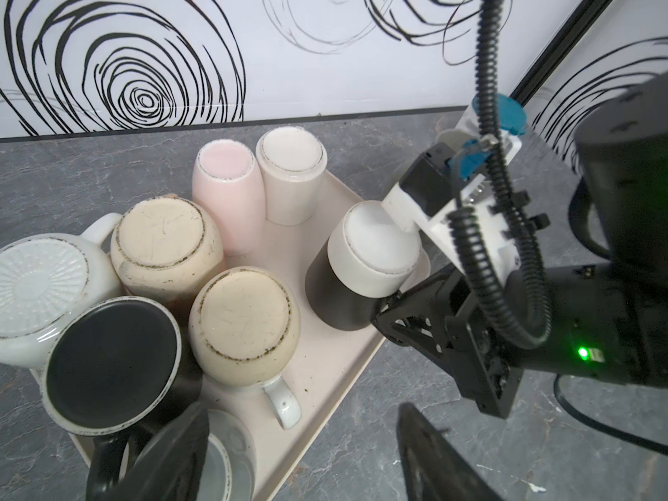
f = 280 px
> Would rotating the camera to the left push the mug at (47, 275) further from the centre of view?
No
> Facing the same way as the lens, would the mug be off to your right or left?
Left
